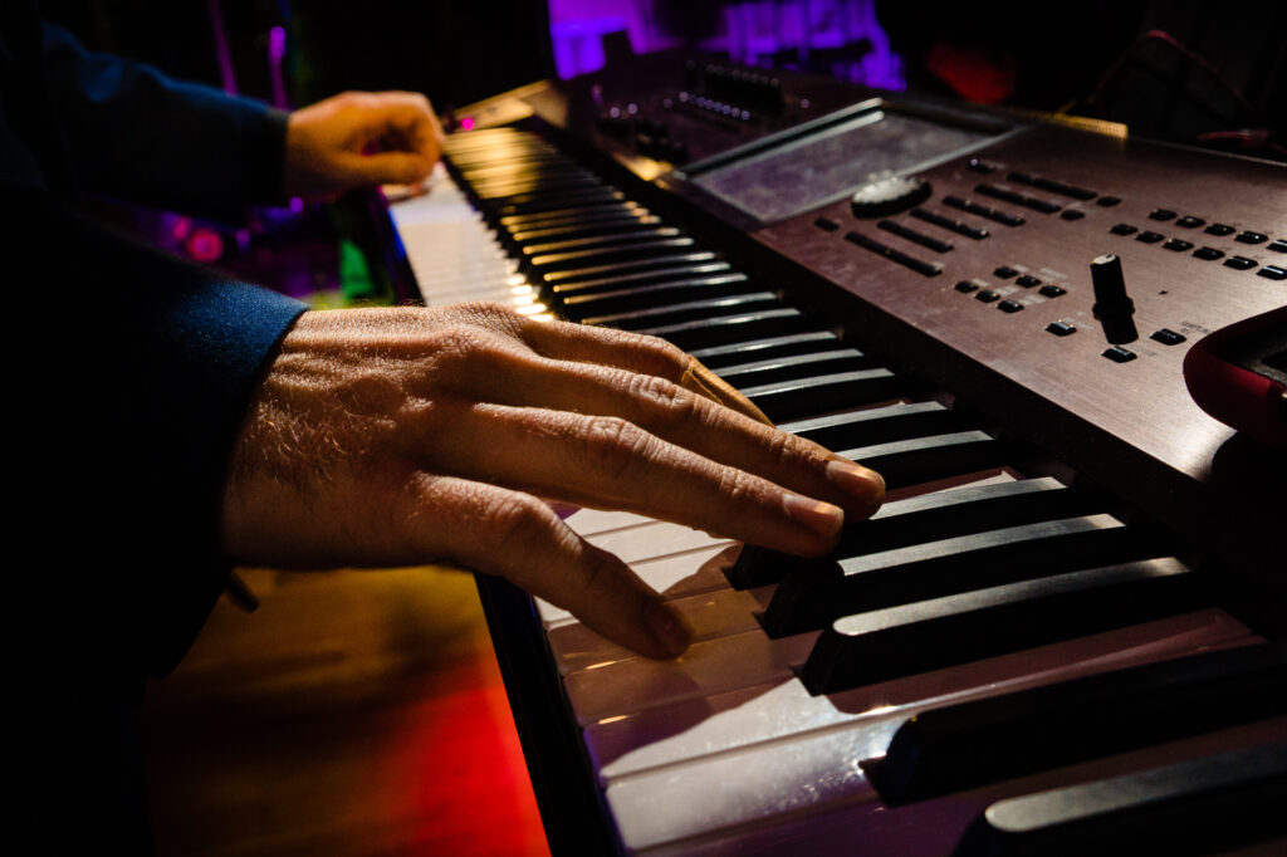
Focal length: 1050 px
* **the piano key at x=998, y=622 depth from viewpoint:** 9.1in
